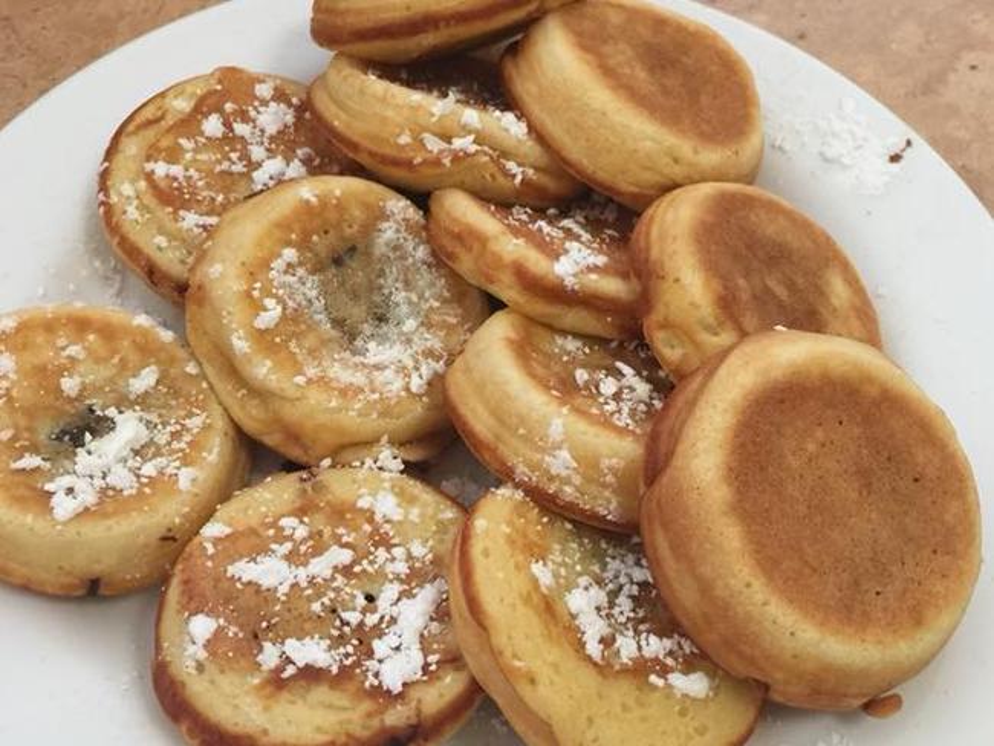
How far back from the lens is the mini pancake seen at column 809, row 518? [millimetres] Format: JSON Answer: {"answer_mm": 327}
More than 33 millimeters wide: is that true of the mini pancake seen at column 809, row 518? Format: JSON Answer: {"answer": true}
